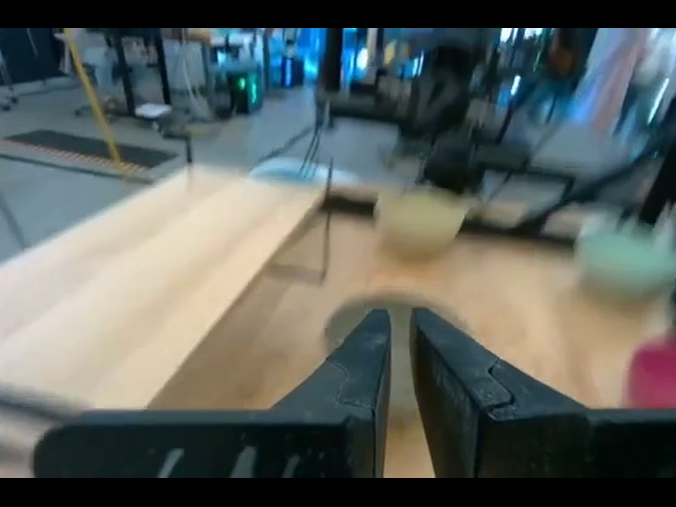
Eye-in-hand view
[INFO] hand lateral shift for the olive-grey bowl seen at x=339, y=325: left 4.1 centimetres
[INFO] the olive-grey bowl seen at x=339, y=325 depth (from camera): 43.3 centimetres
